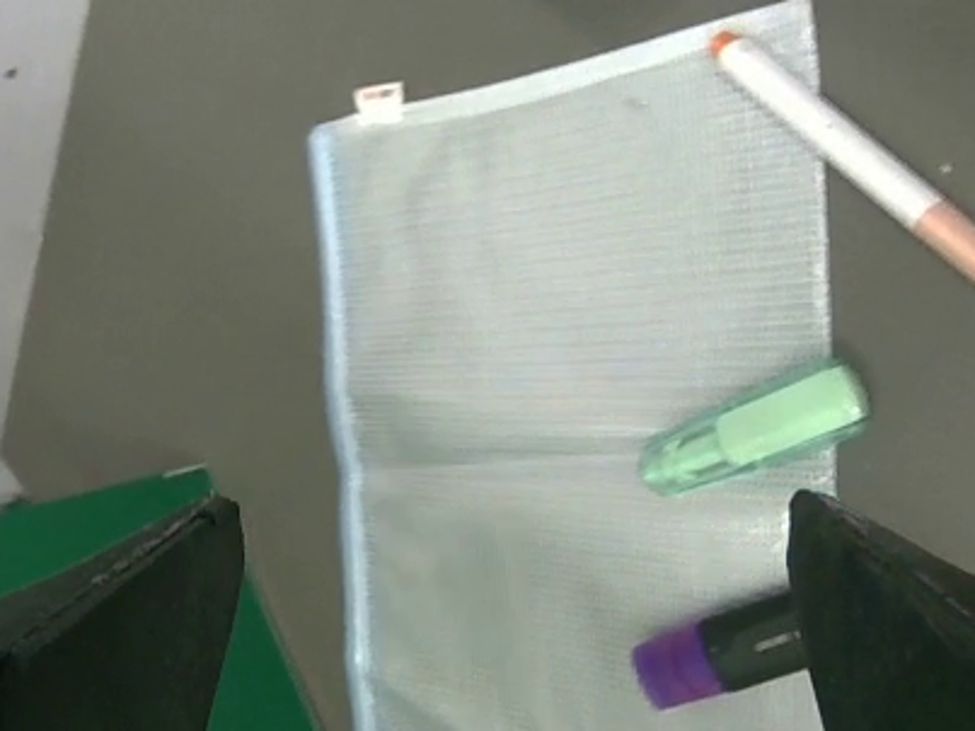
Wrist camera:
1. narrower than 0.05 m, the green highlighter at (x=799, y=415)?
Yes.
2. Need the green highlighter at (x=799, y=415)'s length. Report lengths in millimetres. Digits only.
84
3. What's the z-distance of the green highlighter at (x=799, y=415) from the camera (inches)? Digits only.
12.2
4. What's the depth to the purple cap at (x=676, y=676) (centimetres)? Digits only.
34.8
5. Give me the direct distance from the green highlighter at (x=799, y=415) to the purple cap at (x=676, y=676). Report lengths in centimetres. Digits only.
11.0
